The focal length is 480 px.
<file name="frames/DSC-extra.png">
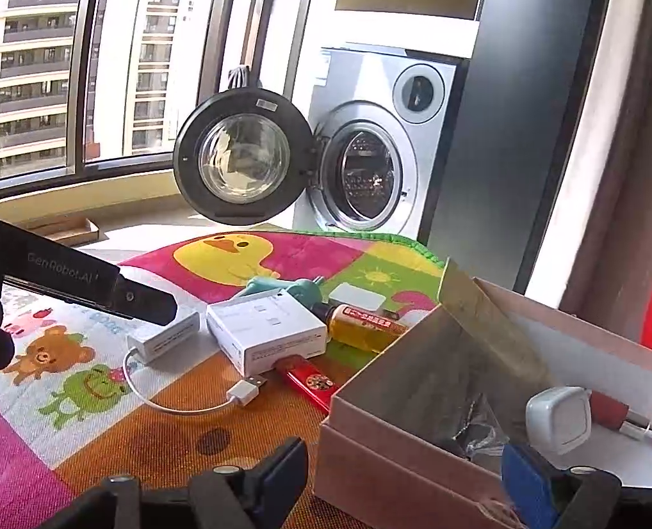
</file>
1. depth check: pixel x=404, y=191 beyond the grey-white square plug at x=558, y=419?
yes
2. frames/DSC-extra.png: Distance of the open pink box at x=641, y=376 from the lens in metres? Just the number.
0.288
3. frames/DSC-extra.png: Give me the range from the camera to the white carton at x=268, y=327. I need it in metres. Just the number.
0.337
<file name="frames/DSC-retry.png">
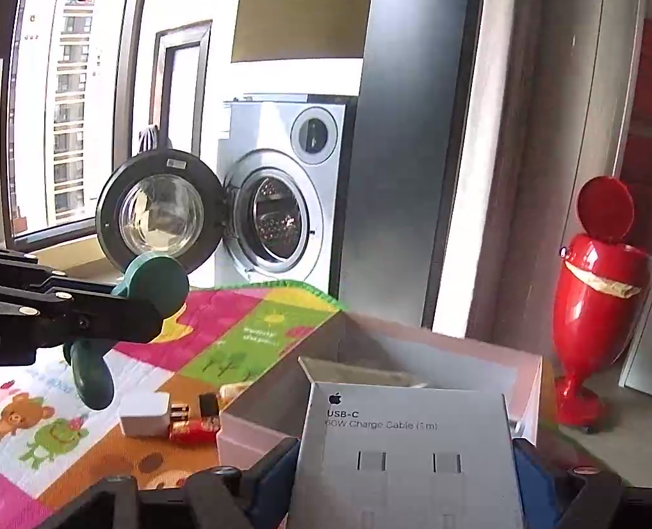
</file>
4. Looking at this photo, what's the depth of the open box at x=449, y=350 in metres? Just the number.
0.417
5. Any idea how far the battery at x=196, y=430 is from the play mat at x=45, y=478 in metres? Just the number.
0.135
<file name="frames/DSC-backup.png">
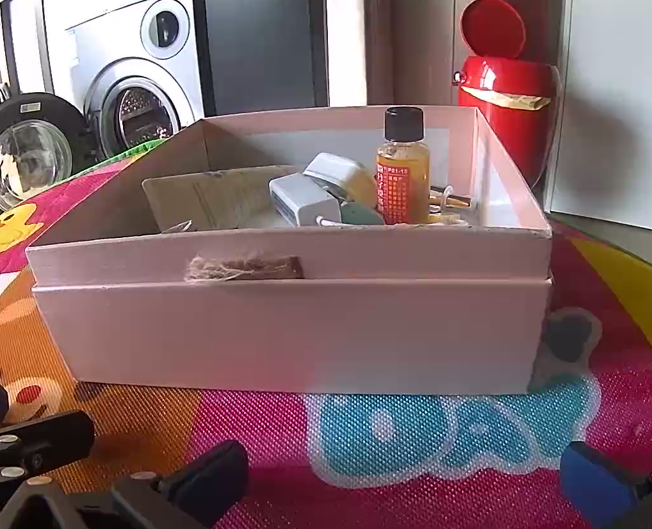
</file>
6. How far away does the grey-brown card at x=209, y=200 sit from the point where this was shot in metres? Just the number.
0.254
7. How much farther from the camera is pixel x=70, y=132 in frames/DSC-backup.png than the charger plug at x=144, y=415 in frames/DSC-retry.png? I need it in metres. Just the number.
1.082
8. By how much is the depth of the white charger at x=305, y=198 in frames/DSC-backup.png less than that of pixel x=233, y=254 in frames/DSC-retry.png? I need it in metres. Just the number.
1.607
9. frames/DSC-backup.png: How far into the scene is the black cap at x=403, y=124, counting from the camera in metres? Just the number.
0.237
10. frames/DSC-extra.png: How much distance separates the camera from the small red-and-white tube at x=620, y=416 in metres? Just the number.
0.289
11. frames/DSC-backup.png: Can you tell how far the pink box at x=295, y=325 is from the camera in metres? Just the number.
0.161
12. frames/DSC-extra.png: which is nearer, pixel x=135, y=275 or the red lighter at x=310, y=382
red lighter at x=310, y=382
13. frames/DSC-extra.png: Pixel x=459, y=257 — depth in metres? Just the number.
1.374
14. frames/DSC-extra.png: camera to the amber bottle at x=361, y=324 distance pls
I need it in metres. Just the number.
0.357
